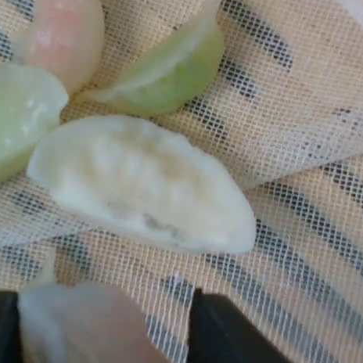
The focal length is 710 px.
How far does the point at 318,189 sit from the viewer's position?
8.28 inches

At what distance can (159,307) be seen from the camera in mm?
204

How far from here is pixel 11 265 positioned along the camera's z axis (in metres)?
0.198

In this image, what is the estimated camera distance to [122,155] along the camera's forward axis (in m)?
0.192

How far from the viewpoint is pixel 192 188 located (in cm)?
19.4

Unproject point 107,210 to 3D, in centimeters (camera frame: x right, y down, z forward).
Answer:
(-2.0, 0.8, 18.9)

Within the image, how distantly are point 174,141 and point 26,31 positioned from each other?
0.051m

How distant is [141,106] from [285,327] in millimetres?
74

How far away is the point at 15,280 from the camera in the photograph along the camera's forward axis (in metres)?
0.197

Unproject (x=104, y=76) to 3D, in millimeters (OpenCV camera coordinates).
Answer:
(-22, -30, 201)

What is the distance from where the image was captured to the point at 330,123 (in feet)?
0.674

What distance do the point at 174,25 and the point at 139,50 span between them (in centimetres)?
1.2

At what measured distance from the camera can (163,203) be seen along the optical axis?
0.191 m

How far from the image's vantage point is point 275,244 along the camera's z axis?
0.683 feet

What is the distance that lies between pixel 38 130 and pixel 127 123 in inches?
0.99

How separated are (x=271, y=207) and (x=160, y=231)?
0.037m

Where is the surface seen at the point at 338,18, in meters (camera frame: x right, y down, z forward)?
(0.043, -0.045, 0.205)

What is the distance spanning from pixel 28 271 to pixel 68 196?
2.7 centimetres
